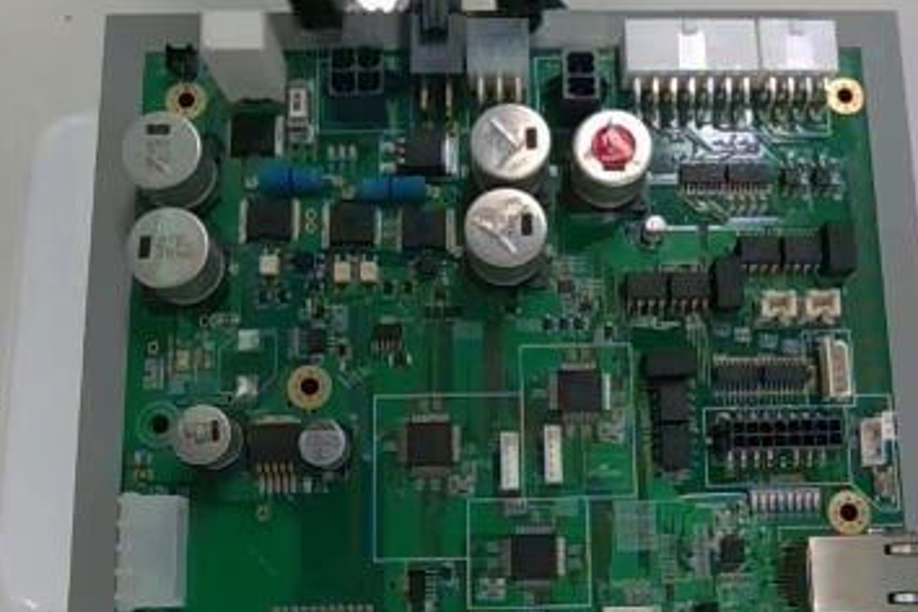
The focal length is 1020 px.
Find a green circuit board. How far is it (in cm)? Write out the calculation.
Position in the image: (672, 416)
Edges: (128, 360), (884, 332)
Apparent span = sqrt((884 - 128)^2 + (360 - 332)^2) = 757 px
True span: about 16.7 cm
Depth = focal length * true span / apparent span = 1020 * 16.7 / 757 = 22.5 cm
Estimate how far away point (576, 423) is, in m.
0.221
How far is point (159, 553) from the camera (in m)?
0.209
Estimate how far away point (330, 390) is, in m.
0.222
